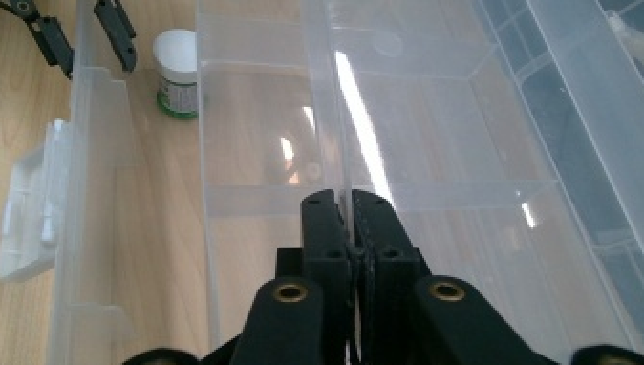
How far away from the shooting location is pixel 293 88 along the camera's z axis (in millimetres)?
368

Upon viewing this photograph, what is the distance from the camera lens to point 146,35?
1.171 feet

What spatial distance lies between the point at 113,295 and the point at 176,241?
51mm

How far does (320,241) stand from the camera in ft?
0.284

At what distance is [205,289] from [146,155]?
11.0 cm

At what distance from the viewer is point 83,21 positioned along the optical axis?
0.721 ft

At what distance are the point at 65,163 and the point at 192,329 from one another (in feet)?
0.424

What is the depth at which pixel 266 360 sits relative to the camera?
55 mm

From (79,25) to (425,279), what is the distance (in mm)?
230

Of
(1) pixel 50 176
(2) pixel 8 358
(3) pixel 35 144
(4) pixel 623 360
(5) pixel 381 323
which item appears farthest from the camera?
(3) pixel 35 144

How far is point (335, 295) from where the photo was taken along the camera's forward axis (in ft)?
0.262

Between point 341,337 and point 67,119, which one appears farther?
point 67,119

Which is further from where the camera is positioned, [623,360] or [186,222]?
[186,222]

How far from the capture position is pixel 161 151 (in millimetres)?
309

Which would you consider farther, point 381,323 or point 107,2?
point 107,2

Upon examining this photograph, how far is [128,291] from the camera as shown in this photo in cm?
25.8

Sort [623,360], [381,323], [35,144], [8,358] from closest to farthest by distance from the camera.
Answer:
[623,360] → [381,323] → [8,358] → [35,144]

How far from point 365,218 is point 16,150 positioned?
28.9cm

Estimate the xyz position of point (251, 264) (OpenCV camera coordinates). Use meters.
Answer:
(-0.049, 0.057, 0.285)

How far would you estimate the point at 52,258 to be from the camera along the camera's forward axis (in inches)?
6.96

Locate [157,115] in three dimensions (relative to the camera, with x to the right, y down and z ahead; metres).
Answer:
(-0.129, -0.052, 0.323)

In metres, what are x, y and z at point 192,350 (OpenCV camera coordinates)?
(-0.081, 0.104, 0.251)

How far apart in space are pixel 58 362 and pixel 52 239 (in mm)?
50
